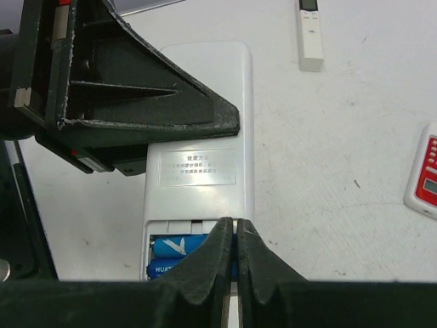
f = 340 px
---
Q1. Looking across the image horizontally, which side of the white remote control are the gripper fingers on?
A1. Left

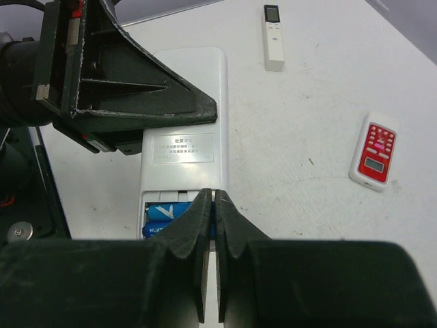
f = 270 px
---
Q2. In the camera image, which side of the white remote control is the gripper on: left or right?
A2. Left

